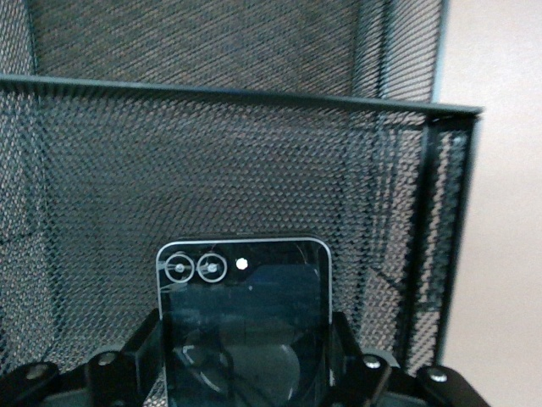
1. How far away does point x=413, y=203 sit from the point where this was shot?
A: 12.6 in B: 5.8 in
B
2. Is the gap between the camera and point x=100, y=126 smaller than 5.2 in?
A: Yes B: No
B
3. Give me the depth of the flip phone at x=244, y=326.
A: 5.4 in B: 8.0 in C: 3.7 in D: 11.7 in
A
